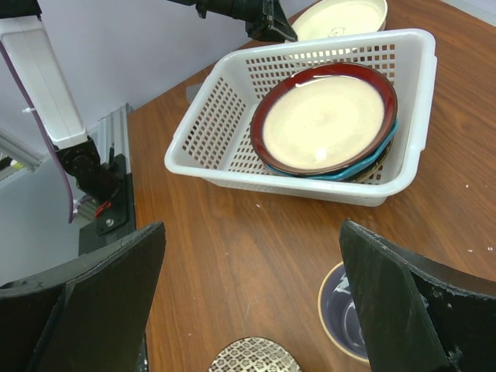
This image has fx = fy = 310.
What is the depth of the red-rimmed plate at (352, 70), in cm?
41.1
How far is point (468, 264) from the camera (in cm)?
33.4
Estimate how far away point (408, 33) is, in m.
0.403
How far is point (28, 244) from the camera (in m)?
0.655
